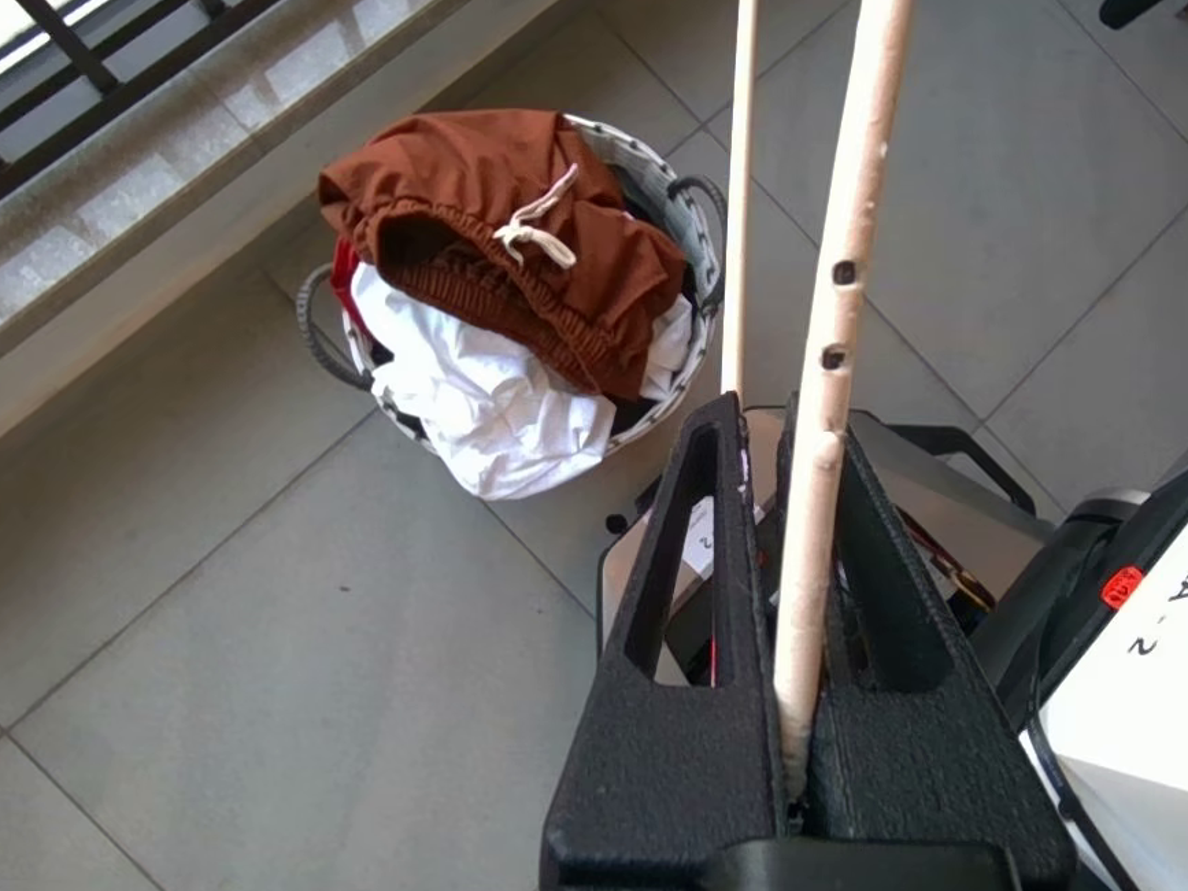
(1) Find the depth of the rust-brown garment at (415, 196).
A: 0.345m
B: 0.738m
Solution: B: 0.738m
(2) Find the depth of the laundry basket at (654, 185).
A: 0.936m
B: 1.393m
Solution: A: 0.936m
(3) Determine whether the rust-brown garment at (415, 196) is wider than 0.5m.
A: Yes
B: No
Solution: B: No
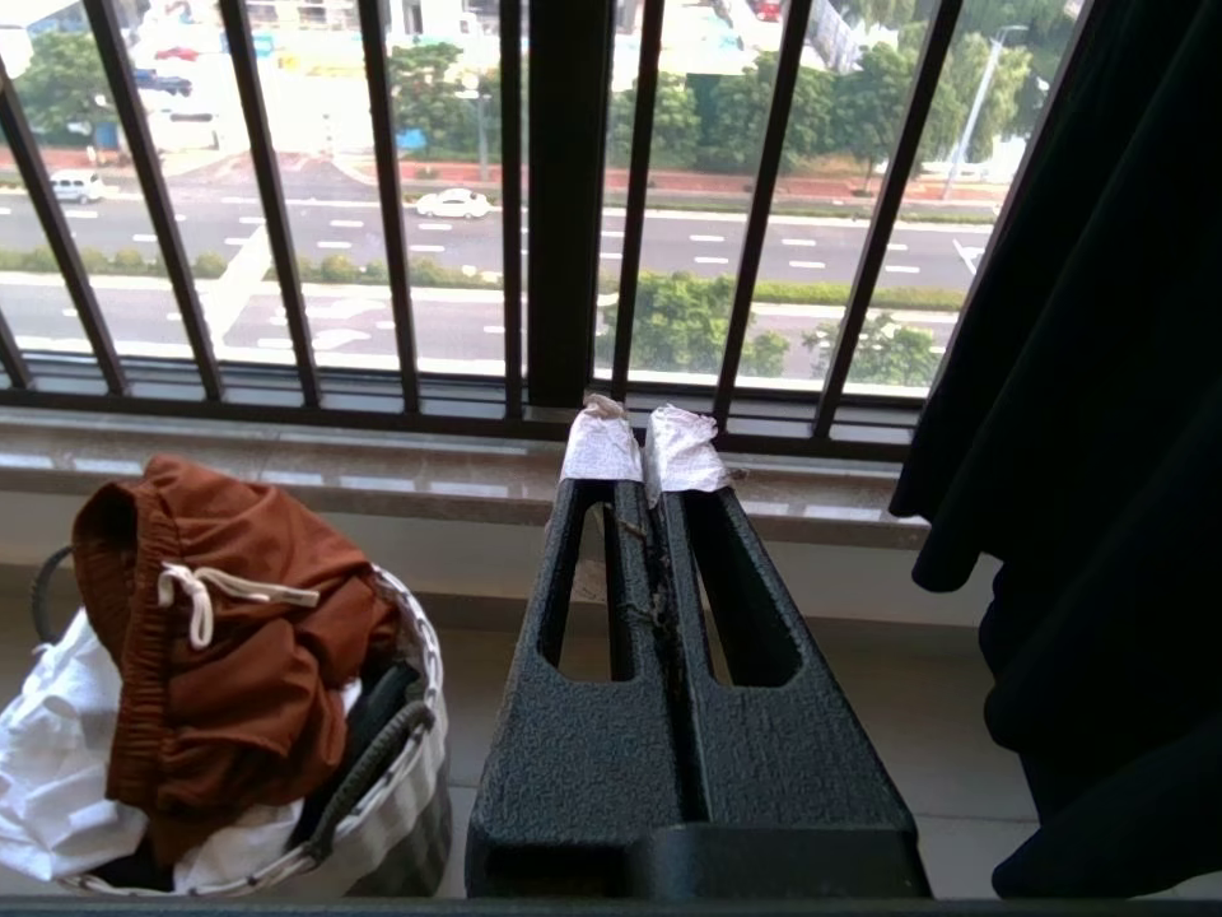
(4) Find the depth of the laundry basket at (376, 851).
A: 0.707m
B: 1.454m
C: 2.990m
D: 0.344m
Solution: A: 0.707m
(5) Find the depth of the white drawstring at (200, 577).
A: 0.674m
B: 1.277m
Solution: A: 0.674m
